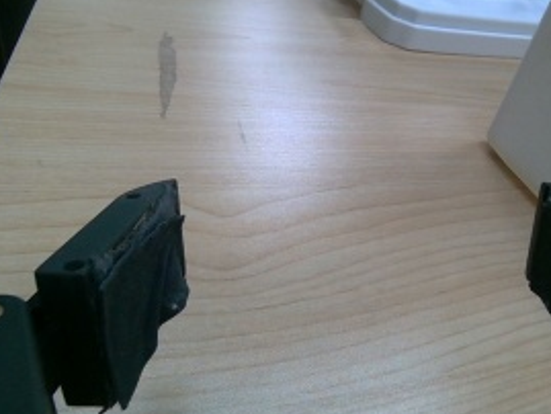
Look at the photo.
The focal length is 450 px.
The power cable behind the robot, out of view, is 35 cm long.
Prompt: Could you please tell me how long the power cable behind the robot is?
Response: 35 cm

Prompt: ok so the point seen at (451, 3) and the spot at pixel (54, 160), which one is further away from the camera in this shot
Response: point seen at (451, 3)

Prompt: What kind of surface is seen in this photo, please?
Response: A light wood-grain surface

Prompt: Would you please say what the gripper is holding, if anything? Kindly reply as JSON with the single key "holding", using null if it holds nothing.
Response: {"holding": null}

Prompt: what depth is the spot at pixel (21, 95) at
In cm, please. Number only.
Response: 21.0

Prompt: The point seen at (451, 3) is how far from the spot at pixel (85, 246) in cm? Number only.
Response: 34.1

Prompt: Compare the depth of the spot at pixel (422, 33) and the spot at pixel (99, 74); which is closer to the camera?
Response: spot at pixel (99, 74)

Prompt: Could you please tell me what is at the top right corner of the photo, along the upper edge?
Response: It is part of a white object with a smooth, rounded base.

